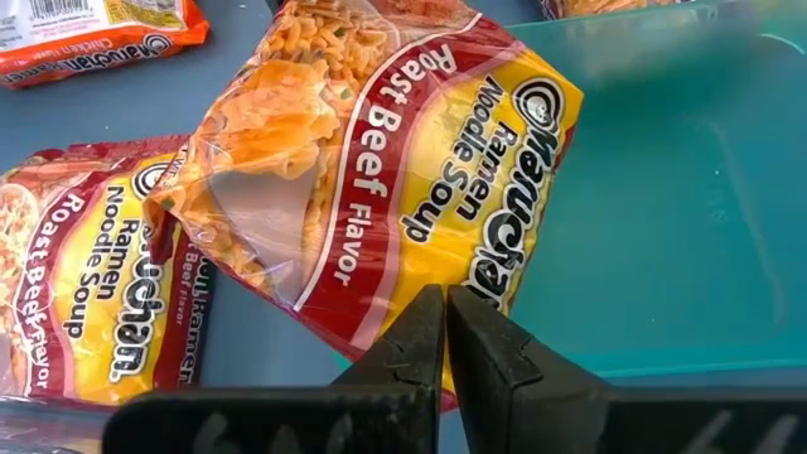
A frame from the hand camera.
How big is the sideways gap from the hand to the packet at (105, 309), and which way? No need to be exact. Answer: 14 centimetres left
how about the packet at (105, 309), up or down from the gripper's centerline in the gripper cam? Answer: Down
If the hand keeps moving straight where it points, how far until the fingertips are level with the packet at (105, 309)? No need to be exact. Answer: Roughly 5 centimetres
